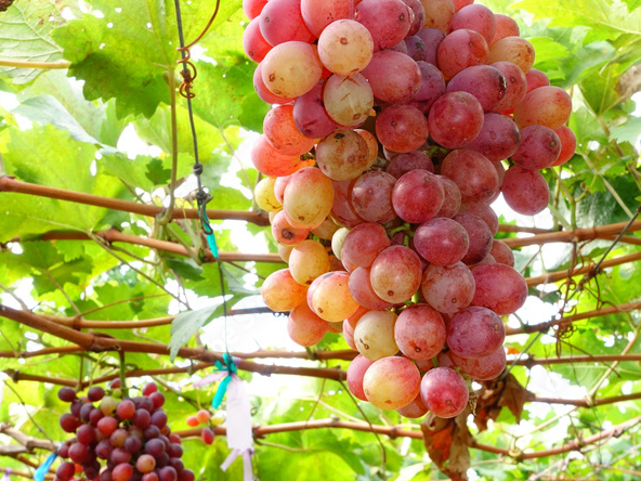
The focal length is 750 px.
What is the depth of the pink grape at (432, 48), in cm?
74.4
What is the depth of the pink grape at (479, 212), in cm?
71.5
